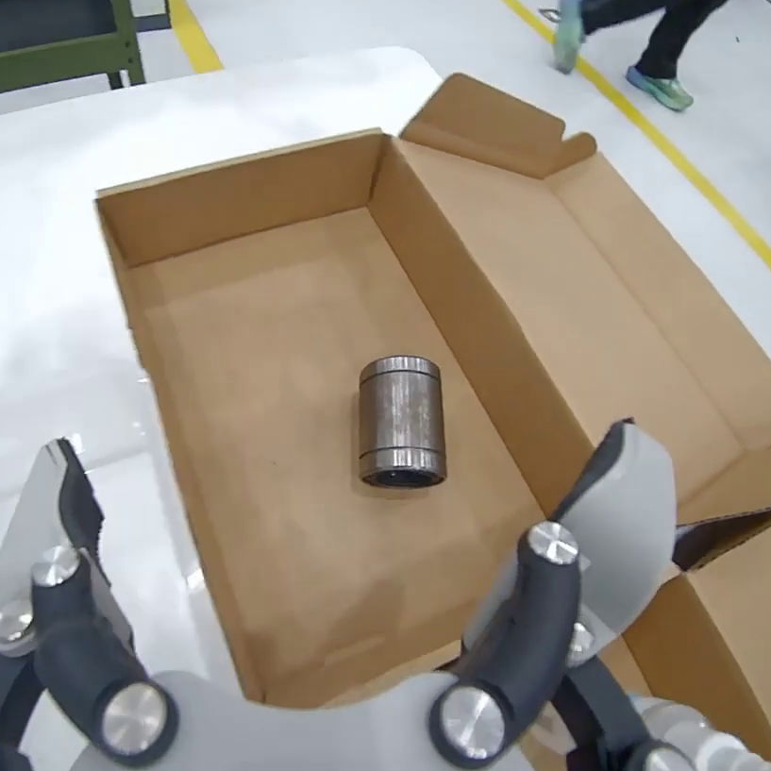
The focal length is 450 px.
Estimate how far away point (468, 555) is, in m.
0.28
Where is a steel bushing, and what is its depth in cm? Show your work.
Pixel: (401, 419)
Edge pixels: (402, 355), (402, 488)
Size in pixels = 488 - 355 = 133 px
Actual size ≈ 8.1 cm
Distance = focal length * actual size / size in pixels = 450 * 8.1 / 133 = 27.4 cm
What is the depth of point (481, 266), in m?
0.28
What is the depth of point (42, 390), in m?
0.20
